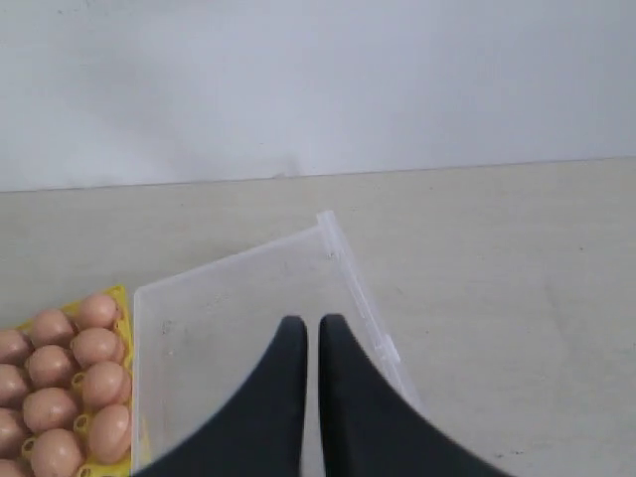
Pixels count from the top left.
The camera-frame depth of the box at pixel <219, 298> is 23.8 in.
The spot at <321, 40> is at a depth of 23.0 in.
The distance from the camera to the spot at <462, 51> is 22.5 in.
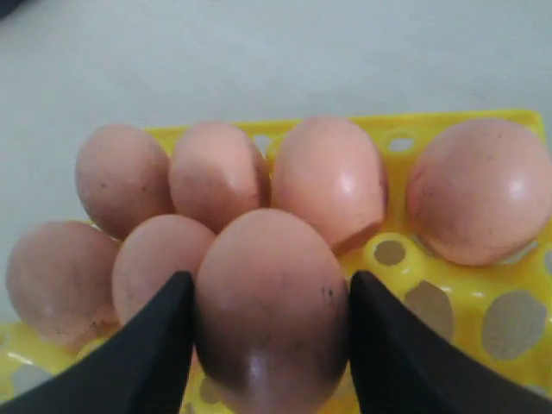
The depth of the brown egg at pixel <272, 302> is 3.8 in.
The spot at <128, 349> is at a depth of 3.1 in.
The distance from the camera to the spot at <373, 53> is 10.8 in.
